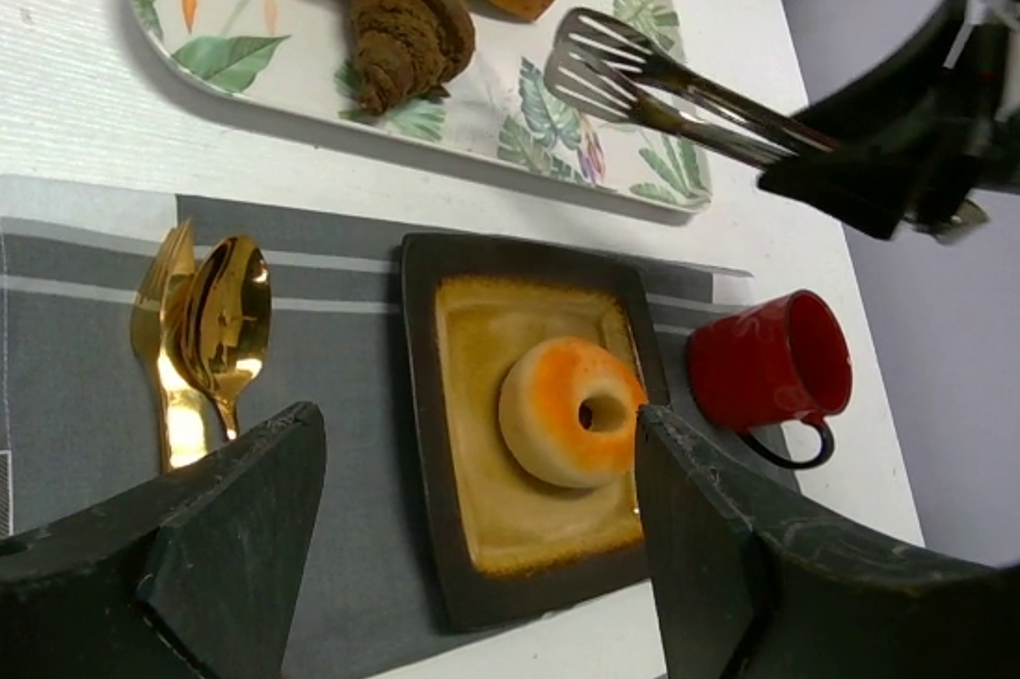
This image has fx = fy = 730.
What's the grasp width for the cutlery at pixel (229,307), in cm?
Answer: around 3.6 cm
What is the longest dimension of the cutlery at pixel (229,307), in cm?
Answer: around 6.7 cm
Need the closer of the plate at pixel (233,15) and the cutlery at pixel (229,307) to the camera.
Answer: the cutlery
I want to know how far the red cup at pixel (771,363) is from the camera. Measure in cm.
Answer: around 48.5 cm
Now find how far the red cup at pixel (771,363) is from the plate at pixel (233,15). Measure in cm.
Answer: around 38.0 cm
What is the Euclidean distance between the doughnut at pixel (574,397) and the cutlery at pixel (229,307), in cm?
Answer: around 18.1 cm
